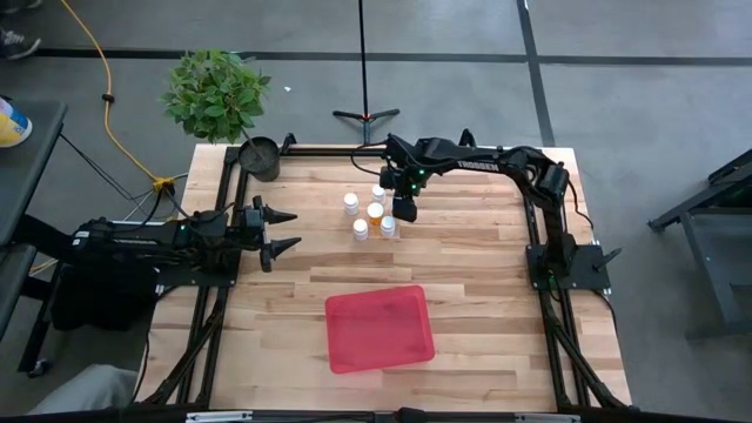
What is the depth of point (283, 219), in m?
0.919
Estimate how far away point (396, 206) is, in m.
0.940
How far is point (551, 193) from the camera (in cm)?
71.8
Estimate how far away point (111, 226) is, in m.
0.819
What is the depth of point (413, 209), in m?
0.948
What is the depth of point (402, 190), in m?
0.968
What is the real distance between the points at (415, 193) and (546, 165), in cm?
32.9
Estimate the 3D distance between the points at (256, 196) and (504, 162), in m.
0.562
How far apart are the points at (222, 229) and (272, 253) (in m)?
0.123
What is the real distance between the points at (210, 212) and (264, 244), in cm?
13.9
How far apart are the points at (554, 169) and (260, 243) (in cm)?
64.8
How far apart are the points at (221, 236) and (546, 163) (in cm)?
68.5
